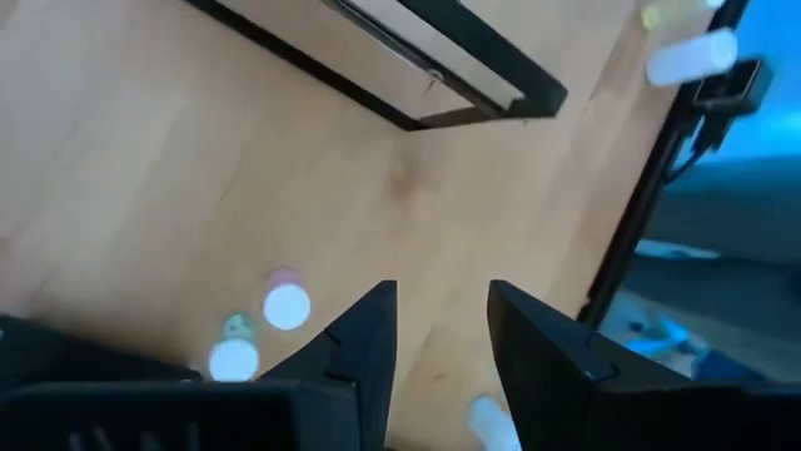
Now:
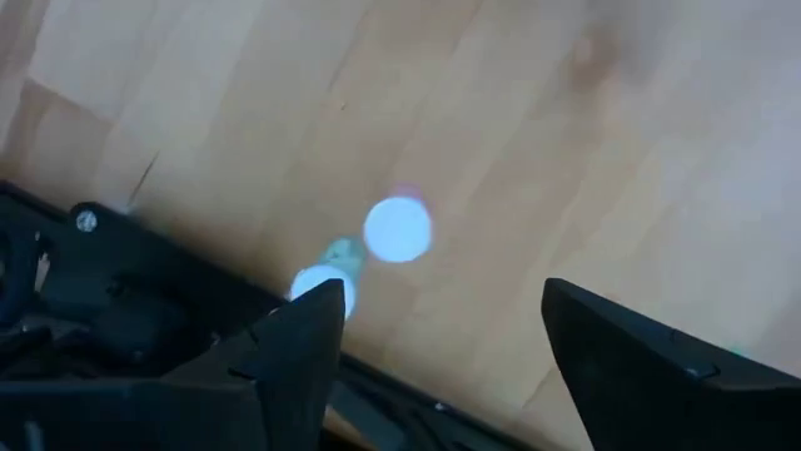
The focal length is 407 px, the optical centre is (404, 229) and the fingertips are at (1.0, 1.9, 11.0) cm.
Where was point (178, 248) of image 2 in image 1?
[84, 342]
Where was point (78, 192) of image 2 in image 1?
out of view
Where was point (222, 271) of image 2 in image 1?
[138, 356]
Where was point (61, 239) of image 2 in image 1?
out of view
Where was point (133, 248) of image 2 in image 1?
[40, 350]
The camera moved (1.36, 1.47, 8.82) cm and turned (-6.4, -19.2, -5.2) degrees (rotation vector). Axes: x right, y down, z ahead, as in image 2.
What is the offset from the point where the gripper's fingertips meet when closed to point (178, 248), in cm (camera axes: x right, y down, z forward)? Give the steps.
In image 1: (84, 342)
Lens distortion: small
With the camera's turn undone = (84, 342) rotated by (6.4, 19.2, 5.2) degrees = (263, 261)
Shift in x = 263 - 178 = 85 px
Pixels from centre = 263 - 404 = -141 px
Depth = (focal length × move right - pixels from centre × move ahead) / shift = (407 × 1.36 - (-141) × 8.82) / 85 = (553.52 - (-1243.62)) / 85 = 1797.14 / 85 = 21.1 cm
Right of the camera ≈ -11.9 cm
Down from the camera ≈ 1.0 cm
From the fingertips = (right, down, depth) - fingertips = (-11.9, 1.0, 21.1) - (1.0, 1.9, 11.0) = (-12.9, -0.9, 10.1) cm
Would closing now pinch that exact spot? no
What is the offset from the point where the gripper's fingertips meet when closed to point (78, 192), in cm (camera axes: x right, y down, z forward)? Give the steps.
In image 1: out of view, so can't triangulate
Depth by eye ≈ 22.3 cm
Right of the camera ≈ -18.2 cm
Down from the camera ≈ -2.1 cm
From the fingertips = (right, down, depth) - fingertips = (-18.2, -2.1, 22.3) - (1.0, 1.9, 11.0) = (-19.2, -4.0, 11.3) cm
Would closing now pinch that exact spot? no
